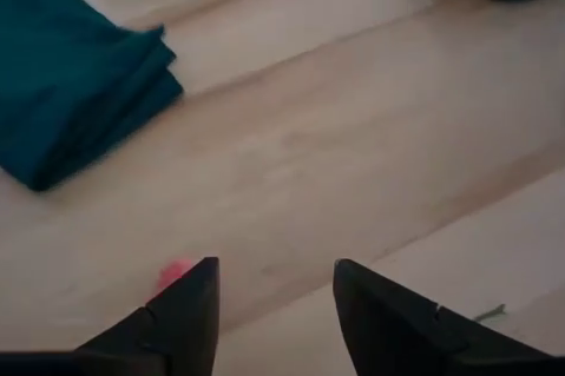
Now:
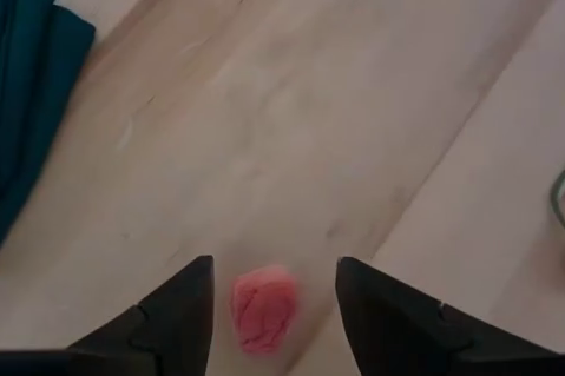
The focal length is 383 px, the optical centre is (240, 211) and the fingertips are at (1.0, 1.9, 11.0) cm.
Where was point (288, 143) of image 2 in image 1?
[269, 200]
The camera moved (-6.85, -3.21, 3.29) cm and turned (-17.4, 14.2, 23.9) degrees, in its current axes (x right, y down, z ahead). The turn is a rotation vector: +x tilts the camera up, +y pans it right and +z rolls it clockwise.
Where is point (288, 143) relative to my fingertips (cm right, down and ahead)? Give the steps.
Match in image 1: (269, 200)
Lens distortion: small
Corrected for the turn = (269, 200) rotated by (17.4, -14.2, -23.9) degrees = (141, 89)
Parallax in x = 141 - 288 = -147 px
Pixels from centre = 141 - 240 = -99 px
Depth = (focal length × move right - pixels from centre × move ahead) / parallax = (383 × (-6.85) - (-99) × 3.29) / (-147) = (-2623.55 - (-325.71)) / (-147) = -2297.84 / (-147) = 15.6 cm
Right of the camera = (x - centre x) × depth / focal length = (288 - 240) × 15.6 / 383 = 2.0 cm
Down from the camera = (y - centre y) × depth / focal length = (143 - 211) × 15.6 / 383 = -2.8 cm
From the fingertips = (right, down, depth) - fingertips = (2.0, -2.8, 15.6) - (1.0, 1.9, 11.0) = (1.0, -4.7, 4.6) cm
Between the fingers? no
